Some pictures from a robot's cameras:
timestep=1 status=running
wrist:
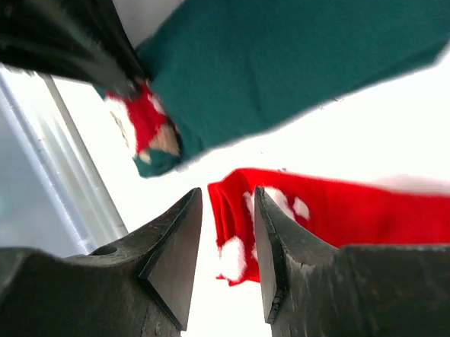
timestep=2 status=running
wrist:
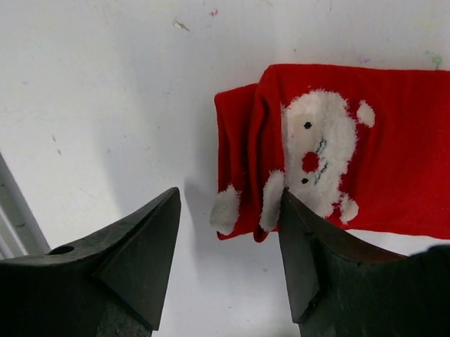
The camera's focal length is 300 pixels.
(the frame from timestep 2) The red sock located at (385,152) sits 7.6 centimeters from the gripper's fingertips.
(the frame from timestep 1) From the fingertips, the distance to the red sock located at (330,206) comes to 5.9 centimeters.
